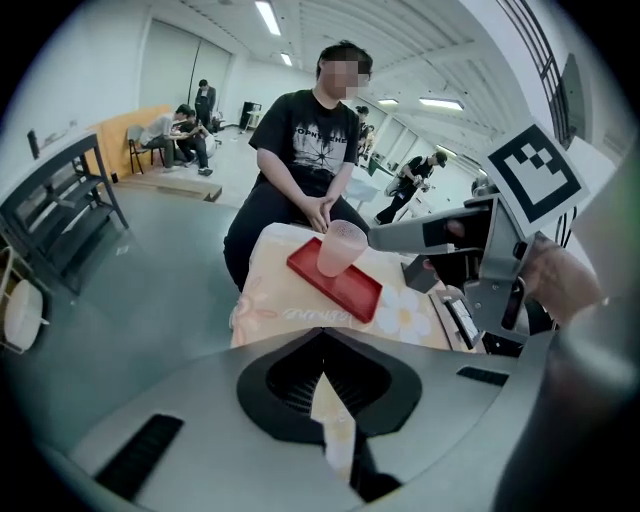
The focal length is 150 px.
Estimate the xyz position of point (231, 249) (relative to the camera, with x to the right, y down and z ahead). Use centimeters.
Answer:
(-29.9, -1.8, 45.9)

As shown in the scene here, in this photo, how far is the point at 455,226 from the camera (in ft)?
0.296

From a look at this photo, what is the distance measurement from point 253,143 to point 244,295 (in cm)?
60.4

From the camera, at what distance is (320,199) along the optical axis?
23.78 inches

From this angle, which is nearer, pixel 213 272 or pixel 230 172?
pixel 213 272

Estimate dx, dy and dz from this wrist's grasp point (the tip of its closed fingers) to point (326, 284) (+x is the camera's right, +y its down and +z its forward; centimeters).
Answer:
(0.2, 0.5, 18.3)

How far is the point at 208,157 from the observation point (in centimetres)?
206.7

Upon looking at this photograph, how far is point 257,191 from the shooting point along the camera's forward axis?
0.535 m

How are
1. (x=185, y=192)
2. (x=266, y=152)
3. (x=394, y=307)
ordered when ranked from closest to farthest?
(x=394, y=307), (x=266, y=152), (x=185, y=192)

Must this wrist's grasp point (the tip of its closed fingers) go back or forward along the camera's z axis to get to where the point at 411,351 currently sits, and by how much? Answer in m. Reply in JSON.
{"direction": "back", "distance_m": 0.052}

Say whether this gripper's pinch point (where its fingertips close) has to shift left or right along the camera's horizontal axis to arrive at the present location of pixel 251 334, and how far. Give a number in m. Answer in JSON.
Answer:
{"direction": "left", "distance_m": 0.107}

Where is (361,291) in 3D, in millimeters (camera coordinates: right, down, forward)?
(85, 78, 311)

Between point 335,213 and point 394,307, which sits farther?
point 335,213

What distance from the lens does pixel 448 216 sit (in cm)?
9.2

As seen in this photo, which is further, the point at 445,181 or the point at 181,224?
the point at 445,181

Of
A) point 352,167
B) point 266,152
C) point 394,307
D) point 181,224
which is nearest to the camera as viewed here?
point 394,307

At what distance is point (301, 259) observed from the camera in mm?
308

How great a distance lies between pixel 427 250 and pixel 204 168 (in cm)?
282.6

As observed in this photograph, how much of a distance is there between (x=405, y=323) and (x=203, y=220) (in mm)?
1417

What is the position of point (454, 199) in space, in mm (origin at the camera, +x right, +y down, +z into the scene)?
(4639, -1938, 4081)

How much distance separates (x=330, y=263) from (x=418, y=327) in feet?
0.870

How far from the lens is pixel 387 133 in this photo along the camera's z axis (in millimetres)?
4531

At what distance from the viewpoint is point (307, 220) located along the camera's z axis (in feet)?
2.067

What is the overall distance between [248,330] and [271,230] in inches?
8.61

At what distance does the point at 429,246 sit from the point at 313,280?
0.206 m

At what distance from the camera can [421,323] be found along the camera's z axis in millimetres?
313

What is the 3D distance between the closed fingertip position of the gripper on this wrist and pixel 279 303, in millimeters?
149
